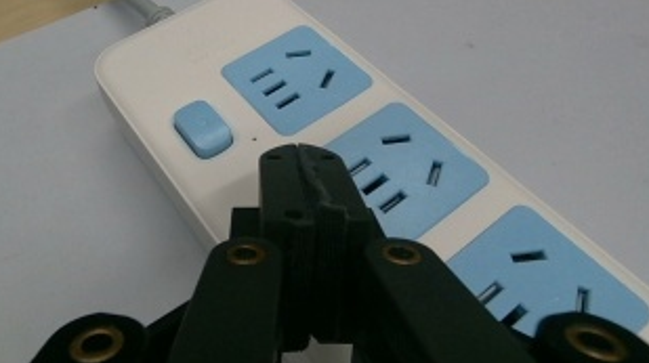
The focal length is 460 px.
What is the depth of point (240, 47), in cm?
14.4
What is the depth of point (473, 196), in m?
0.111
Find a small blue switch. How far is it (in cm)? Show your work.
Position in the image: (202, 129)
Edge pixels: (187, 141), (220, 115)
Apparent size = √((220 - 187)² + (141 - 115)²) = 42 px
True size ≈ 1.2 cm
Depth = focal length · true size / apparent size = 460 · 1.2 / 42 = 13.1 cm
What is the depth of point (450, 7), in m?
0.192
